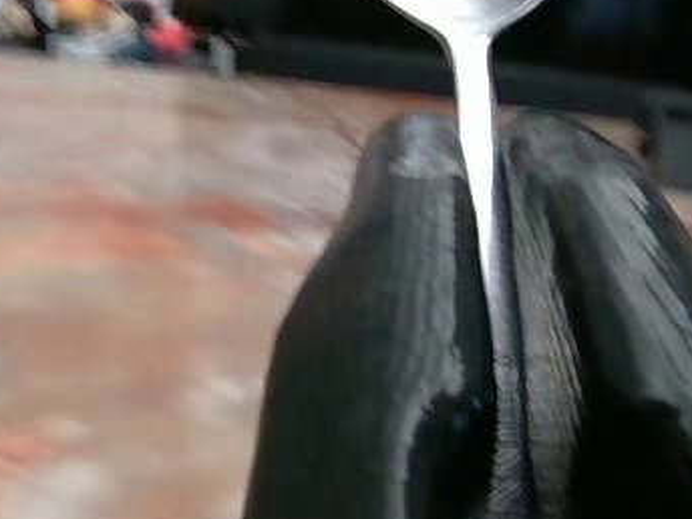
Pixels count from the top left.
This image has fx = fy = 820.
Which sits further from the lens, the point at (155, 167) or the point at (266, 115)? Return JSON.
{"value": "point at (266, 115)"}
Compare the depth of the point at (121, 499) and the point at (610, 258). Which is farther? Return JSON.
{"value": "point at (121, 499)"}
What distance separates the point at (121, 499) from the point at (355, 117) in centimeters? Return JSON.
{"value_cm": 53.6}
